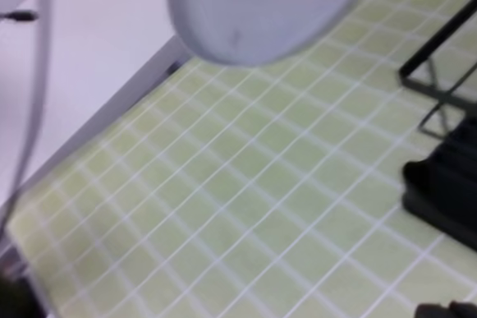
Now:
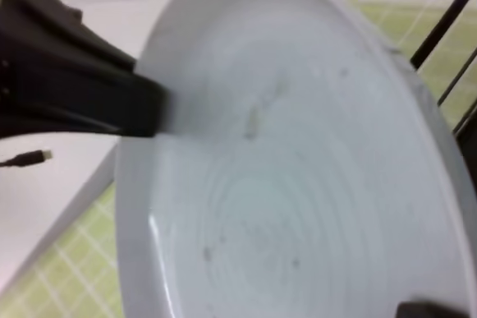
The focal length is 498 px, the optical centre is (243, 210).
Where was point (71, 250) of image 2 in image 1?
[89, 163]
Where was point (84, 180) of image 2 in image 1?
[107, 97]
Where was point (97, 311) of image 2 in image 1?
[115, 220]
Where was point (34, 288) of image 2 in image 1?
[49, 195]
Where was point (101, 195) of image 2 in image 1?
[124, 114]
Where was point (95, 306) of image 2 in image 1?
[114, 215]
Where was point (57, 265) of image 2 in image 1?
[74, 175]
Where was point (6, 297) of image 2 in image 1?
[18, 203]
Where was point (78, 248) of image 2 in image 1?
[97, 161]
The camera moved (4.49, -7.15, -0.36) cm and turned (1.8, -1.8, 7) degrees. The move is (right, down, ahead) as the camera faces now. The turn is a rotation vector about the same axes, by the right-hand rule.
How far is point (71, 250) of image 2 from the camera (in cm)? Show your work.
Match in image 1: (89, 163)
Lens distortion: small
Corrected for the turn = (89, 163) rotated by (-1.8, 1.8, -7) degrees = (103, 197)
Shift in y = 197 - 250 = -53 px
Pixels from centre = 197 - 210 = -13 px
Depth = (focal length * move down - pixels from centre * move ahead) / shift = (498 * (-7.15) - (-13) * (-0.36)) / (-53) = (-3560.7 - 4.68) / (-53) = -3565.38 / (-53) = 67.3 cm
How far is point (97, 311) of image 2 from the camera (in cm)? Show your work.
Match in image 1: (115, 220)
Lens distortion: small
Corrected for the turn = (115, 220) rotated by (-1.8, 1.8, -7) degrees = (134, 250)
Shift in y = 250 - 311 = -61 px
Pixels from centre = 250 - 210 = 40 px
Depth = (focal length * move down - pixels from centre * move ahead) / shift = (498 * (-7.15) - 40 * (-0.36)) / (-61) = (-3560.7 - (-14.4)) / (-61) = -3546.3 / (-61) = 58.1 cm
